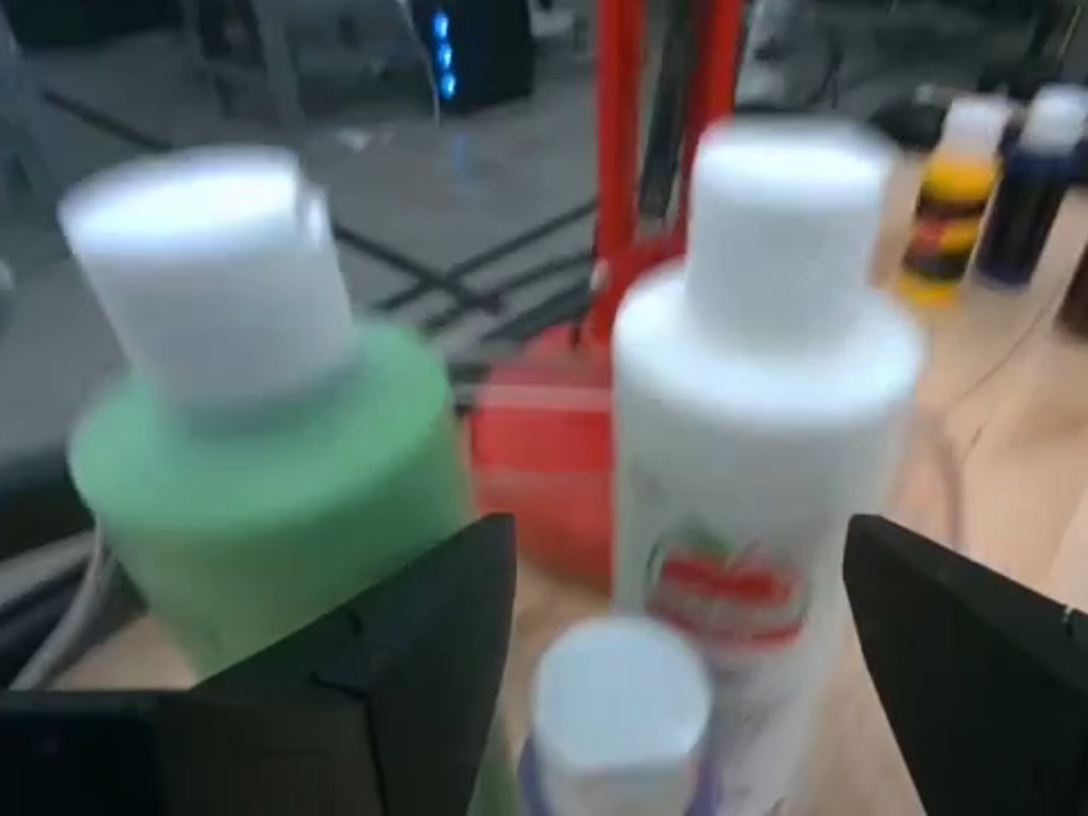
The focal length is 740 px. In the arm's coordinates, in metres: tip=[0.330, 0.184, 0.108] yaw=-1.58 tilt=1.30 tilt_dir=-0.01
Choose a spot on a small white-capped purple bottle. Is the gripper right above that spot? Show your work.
Small white-capped purple bottle: pixel (615, 703)
Where the gripper would land: below the picture
Gap right in the picture ≈ -0.012 m
Gap up in the picture ≈ -0.016 m, after correcting for the viewing angle (in raw pixels, the point is above the landing spot)
Picture right, in the arm's axes = (cos(yaw), sin(yaw)) = (cos(-1.58), sin(-1.58)) = (-0.009, -1.000)
Picture up, in the arm's axes = (-sin(yaw), cos(yaw)) = (1.000, -0.009)
Move = gap right × picture right + gap up × picture up = -0.012 × (-0.009, -1.000) + (-0.016) × (1.000, -0.009) = (-0.016, 0.012) m
Target = tip + move = (0.330, 0.184) + (-0.016, 0.012) = (0.314, 0.196) m
Length of the move = √((-0.016)² + 0.012²) = 0.02000 m
Lined up (within 0.02 m)? 0.02000 ≥ 0.02, so no
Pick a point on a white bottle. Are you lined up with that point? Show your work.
White bottle: pixel (774, 388)
Where the gripper would land: below the picture
Gap right in the picture ≈ 0.010 m
Gap up in the picture ≈ 0.007 m
Picture right, in the arm's axes = (cos(yaw), sin(yaw)) = (cos(-1.58), sin(-1.58)) = (-0.009, -1.000)
Picture up, in the arm's axes = (-sin(yaw), cos(yaw)) = (1.000, -0.009)
Move = gap right × picture right + gap up × picture up = 0.010 × (-0.009, -1.000) + 0.007 × (1.000, -0.009) = (0.007, -0.010) m
Target = tip + move = (0.330, 0.184) + (0.007, -0.010) = (0.337, 0.174) m
Length of the move = √(0.007² + (-0.010)²) = 0.012 m
Lined up (within 0.02 m)? 0.012 < 0.02, so yes
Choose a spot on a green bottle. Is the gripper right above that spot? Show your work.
Green bottle: pixel (264, 431)
Where the gripper would land: below the picture
Gap right in the picture ≈ -0.056 m
Gap up in the picture ≈ -0.005 m, after correcting for the viewing angle (in raw pixels, the point is above the landing spot)
Picture right, in the arm's axes = (cos(yaw), sin(yaw)) = (cos(-1.58), sin(-1.58)) = (-0.009, -1.000)
Picture up, in the arm's axes = (-sin(yaw), cos(yaw)) = (1.000, -0.009)
Move = gap right × picture right + gap up × picture up = -0.056 × (-0.009, -1.000) + (-0.005) × (1.000, -0.009) = (-0.004, 0.056) m
Target = tip + move = (0.330, 0.184) + (-0.004, 0.056) = (0.326, 0.240) m
Length of the move = √((-0.004)² + 0.056²) = 0.056 m
Lined up (within 0.02 m)? 0.056 ≥ 0.02, so no
